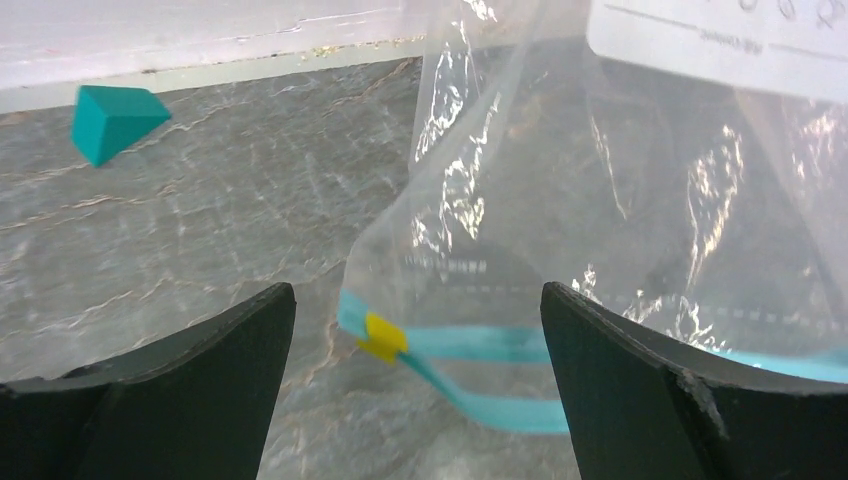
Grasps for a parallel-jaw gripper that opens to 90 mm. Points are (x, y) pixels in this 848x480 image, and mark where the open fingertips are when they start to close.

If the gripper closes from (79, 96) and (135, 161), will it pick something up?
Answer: Yes

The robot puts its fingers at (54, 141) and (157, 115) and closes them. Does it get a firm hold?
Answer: No

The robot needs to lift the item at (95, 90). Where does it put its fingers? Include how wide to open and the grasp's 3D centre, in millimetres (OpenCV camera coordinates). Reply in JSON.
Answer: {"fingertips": [[98, 73], [162, 156]], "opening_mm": 69, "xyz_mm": [-162, -71, 237]}

